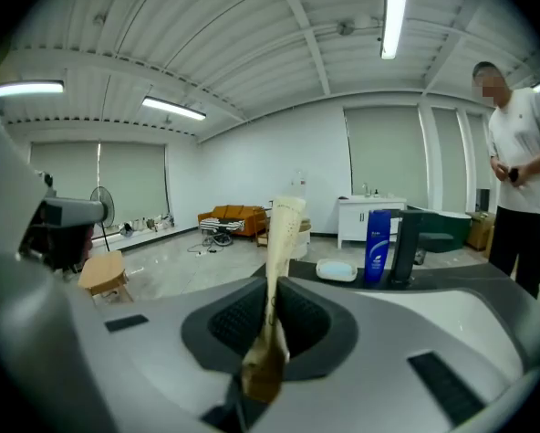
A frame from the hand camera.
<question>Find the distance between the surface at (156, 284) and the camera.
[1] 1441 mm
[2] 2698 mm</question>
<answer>[1] 1441 mm</answer>
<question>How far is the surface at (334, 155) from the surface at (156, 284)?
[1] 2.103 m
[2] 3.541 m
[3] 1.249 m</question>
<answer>[2] 3.541 m</answer>
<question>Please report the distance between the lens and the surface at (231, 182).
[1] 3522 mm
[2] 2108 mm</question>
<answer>[1] 3522 mm</answer>
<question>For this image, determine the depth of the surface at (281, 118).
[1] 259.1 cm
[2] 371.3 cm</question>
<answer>[1] 259.1 cm</answer>
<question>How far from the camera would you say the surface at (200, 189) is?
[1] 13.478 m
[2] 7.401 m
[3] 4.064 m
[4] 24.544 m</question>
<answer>[3] 4.064 m</answer>
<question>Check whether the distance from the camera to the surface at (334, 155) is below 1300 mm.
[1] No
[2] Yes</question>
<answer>[1] No</answer>
